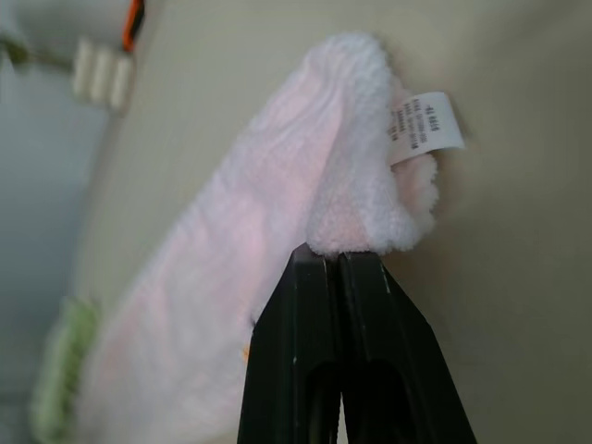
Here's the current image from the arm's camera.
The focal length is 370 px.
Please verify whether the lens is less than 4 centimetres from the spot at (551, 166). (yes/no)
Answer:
no
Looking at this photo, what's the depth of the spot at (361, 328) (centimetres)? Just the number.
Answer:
6.1
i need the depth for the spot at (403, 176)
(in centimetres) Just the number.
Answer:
9.2
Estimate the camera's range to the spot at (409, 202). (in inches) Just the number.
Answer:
3.5
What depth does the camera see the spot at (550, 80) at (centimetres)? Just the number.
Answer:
8.3
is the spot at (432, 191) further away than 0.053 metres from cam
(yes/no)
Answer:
yes
